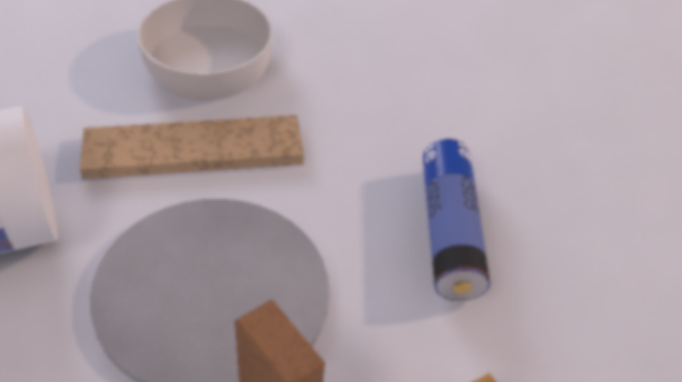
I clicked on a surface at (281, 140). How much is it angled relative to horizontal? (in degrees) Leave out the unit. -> 0
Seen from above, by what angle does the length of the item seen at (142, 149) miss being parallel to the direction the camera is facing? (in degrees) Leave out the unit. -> 77
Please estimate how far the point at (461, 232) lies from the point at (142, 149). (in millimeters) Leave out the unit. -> 143
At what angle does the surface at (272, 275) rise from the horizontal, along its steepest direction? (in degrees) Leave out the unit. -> 0
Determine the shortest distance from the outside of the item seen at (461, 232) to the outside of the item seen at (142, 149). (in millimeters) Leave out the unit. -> 52
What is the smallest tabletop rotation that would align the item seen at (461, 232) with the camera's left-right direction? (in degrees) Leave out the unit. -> 90
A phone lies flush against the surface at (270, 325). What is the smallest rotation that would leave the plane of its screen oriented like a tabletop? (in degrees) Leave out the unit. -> 0
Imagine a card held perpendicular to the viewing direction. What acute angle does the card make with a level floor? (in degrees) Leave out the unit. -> 43
